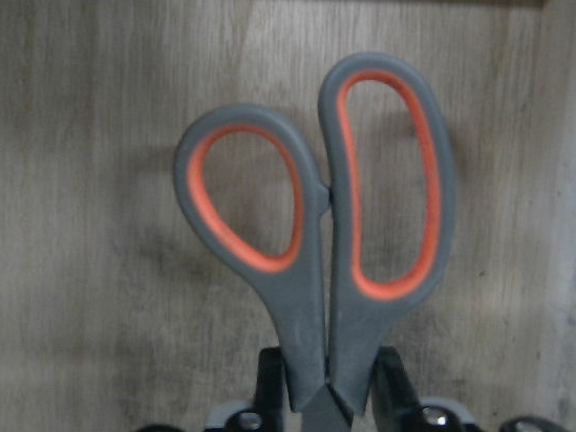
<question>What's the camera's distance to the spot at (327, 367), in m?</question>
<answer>0.144 m.</answer>
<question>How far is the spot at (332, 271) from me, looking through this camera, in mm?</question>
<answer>141 mm.</answer>
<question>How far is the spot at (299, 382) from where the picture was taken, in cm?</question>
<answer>14.2 cm.</answer>
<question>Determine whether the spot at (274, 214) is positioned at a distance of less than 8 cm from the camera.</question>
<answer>No.</answer>
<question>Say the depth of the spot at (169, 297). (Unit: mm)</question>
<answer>181 mm.</answer>
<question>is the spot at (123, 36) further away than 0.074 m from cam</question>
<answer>Yes.</answer>
